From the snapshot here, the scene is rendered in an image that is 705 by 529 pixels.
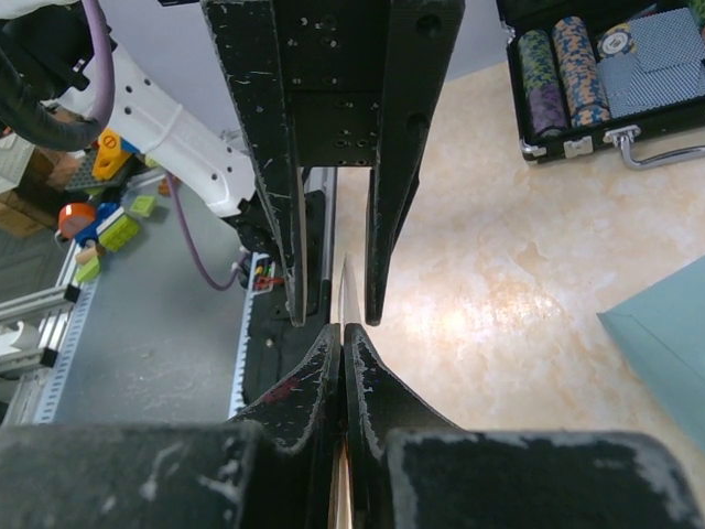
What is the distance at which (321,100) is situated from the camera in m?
0.162

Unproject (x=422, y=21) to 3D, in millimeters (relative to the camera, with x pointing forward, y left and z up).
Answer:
(139, -21, 71)

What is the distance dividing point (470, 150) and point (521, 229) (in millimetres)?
145

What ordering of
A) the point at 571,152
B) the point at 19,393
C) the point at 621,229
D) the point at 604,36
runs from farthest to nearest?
1. the point at 19,393
2. the point at 604,36
3. the point at 571,152
4. the point at 621,229

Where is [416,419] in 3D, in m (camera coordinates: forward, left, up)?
(0.077, -0.011, -0.025)

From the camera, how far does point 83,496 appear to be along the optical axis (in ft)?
0.100

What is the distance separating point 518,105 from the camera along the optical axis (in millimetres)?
576

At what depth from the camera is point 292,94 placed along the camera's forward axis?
0.159 metres

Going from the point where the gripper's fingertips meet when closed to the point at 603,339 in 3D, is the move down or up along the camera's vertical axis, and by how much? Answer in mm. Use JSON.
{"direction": "down", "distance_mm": 49}

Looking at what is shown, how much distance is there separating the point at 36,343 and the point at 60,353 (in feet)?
0.267

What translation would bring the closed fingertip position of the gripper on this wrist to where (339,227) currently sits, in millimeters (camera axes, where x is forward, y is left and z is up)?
(511, 15, 72)

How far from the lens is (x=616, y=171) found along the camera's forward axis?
0.516 meters

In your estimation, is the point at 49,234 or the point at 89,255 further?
the point at 49,234

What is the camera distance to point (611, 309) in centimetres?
45.0

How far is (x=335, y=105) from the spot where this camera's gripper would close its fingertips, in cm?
7.8

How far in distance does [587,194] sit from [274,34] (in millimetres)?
469

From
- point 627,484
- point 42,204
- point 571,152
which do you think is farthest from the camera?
point 42,204

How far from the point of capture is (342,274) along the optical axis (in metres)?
0.614

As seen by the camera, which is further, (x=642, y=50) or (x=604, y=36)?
(x=604, y=36)

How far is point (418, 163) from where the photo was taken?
169mm

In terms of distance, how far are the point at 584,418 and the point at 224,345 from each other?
1.444 ft

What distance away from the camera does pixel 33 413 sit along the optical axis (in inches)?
29.47

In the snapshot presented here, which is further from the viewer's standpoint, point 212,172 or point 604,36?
point 604,36

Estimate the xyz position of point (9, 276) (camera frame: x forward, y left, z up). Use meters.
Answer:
(2.634, 1.902, -0.064)

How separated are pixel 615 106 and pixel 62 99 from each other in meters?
0.555

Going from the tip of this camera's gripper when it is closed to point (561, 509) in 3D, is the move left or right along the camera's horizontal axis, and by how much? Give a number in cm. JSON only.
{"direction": "right", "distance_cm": 1.6}

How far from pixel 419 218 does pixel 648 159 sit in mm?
258
